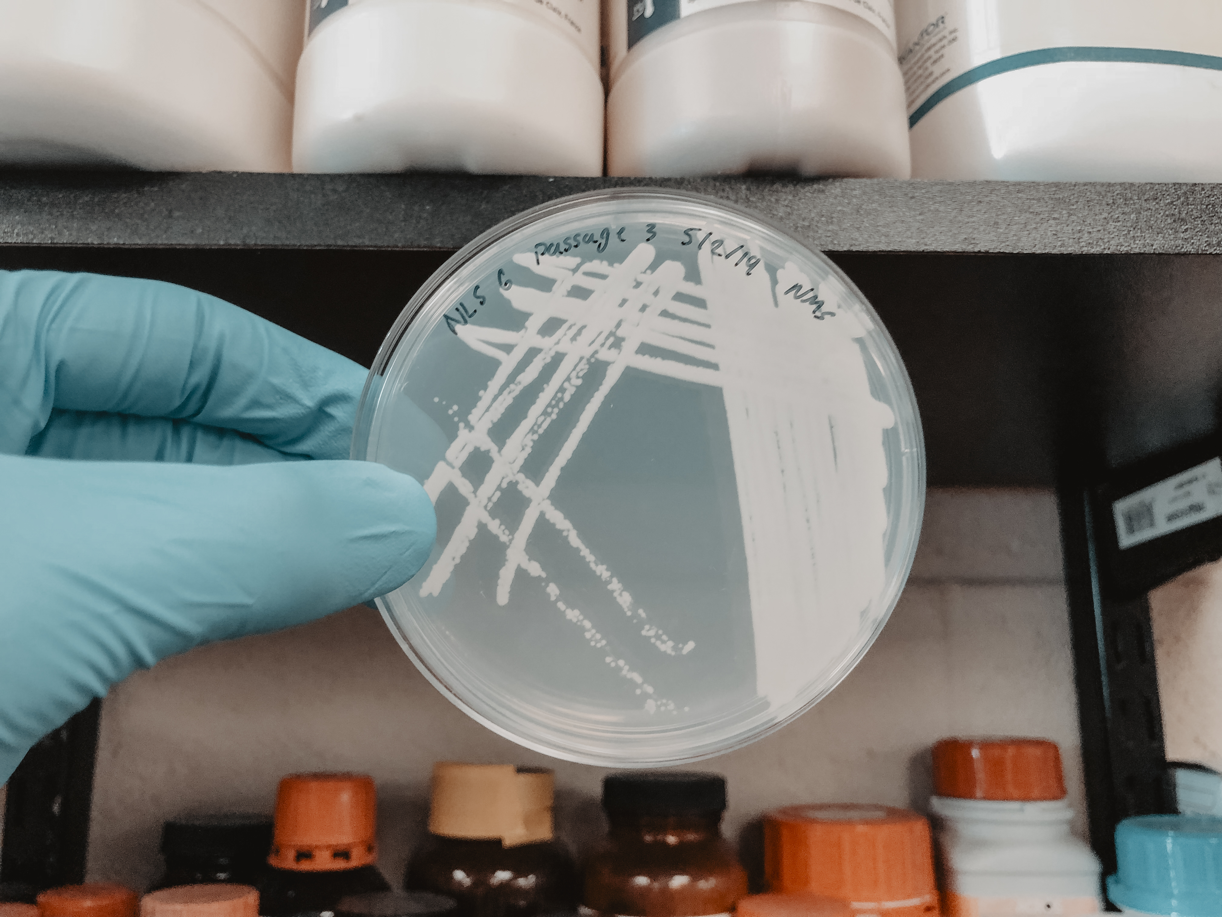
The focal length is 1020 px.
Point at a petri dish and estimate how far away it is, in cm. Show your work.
Pixel: (645, 477)
Edges: (616, 193), (675, 760)
Span in pixels = √((675 − 616)² + (760 − 193)²) = 570 px
Physical span ≈ 9.5 cm
Distance = focal length × physical span / span in pixels = 1020 × 9.5 / 570 = 17.0 cm
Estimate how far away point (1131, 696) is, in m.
0.254
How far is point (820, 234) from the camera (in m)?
0.166
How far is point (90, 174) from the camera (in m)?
0.166
